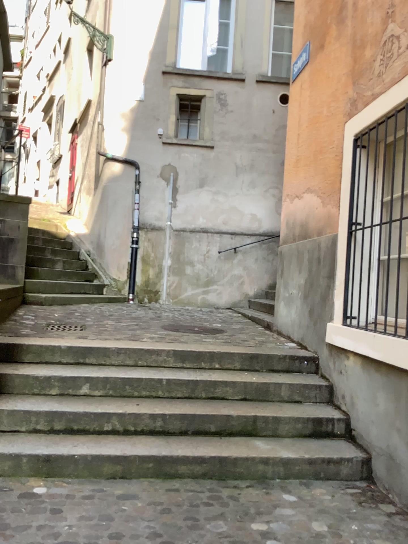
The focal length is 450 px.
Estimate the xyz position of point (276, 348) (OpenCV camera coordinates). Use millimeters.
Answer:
(626, 685, 3951)

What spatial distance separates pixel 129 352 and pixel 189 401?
2.41 feet

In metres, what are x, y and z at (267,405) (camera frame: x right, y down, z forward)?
(0.45, 0.97, 3.22)

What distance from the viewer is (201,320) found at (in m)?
4.77

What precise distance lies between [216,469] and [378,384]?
1106 mm

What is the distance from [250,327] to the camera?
181 inches

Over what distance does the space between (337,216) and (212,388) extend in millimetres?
1652

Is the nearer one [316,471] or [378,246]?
[316,471]

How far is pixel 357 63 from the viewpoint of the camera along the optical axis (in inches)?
134

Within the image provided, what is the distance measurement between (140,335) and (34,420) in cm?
133

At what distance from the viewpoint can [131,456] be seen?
269cm

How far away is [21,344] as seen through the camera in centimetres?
353

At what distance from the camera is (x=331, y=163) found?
3.74 m

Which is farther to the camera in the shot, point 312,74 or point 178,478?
point 312,74

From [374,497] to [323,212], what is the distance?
221 centimetres

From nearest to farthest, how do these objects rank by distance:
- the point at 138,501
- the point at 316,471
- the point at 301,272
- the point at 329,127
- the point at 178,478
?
1. the point at 138,501
2. the point at 178,478
3. the point at 316,471
4. the point at 329,127
5. the point at 301,272

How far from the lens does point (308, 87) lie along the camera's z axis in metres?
4.48

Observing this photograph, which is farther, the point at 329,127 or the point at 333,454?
the point at 329,127

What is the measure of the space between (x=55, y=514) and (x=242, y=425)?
4.39 ft

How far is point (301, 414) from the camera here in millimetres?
3137

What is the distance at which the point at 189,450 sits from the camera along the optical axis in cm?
277

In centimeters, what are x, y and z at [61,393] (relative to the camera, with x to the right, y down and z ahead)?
(-100, 86, 315)

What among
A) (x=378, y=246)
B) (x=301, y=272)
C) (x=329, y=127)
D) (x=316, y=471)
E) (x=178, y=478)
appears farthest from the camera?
(x=301, y=272)
